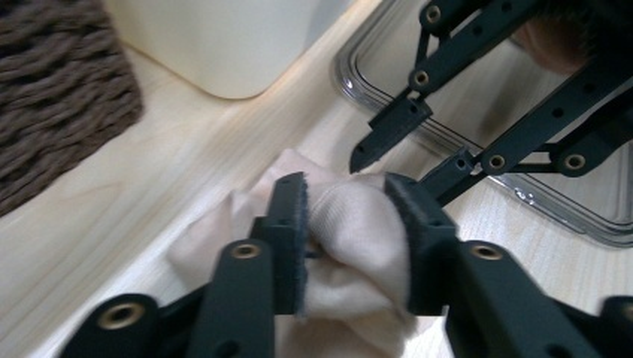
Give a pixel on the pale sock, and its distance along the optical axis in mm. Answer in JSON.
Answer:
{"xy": [351, 246], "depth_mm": 86}

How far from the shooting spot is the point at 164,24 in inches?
5.50

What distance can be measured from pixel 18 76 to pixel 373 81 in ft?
0.537

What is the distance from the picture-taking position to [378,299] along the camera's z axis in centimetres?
8.6

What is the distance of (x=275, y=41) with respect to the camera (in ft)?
0.486

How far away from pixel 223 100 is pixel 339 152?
68 millimetres

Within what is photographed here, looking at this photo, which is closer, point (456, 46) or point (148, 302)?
point (148, 302)

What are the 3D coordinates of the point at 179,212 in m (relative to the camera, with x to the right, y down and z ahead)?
(-0.060, 0.015, 0.142)

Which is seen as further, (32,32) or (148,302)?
(32,32)

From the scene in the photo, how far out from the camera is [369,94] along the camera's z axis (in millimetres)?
192

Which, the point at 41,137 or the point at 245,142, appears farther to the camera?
the point at 245,142

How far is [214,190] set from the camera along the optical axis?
0.149 m

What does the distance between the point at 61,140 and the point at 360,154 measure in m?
0.119

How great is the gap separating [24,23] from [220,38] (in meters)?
0.061

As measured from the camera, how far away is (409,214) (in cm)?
8.5

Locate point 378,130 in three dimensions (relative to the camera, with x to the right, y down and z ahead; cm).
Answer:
(2.6, -2.0, 13.6)

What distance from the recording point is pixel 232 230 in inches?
4.74

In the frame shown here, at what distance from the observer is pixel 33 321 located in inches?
4.51
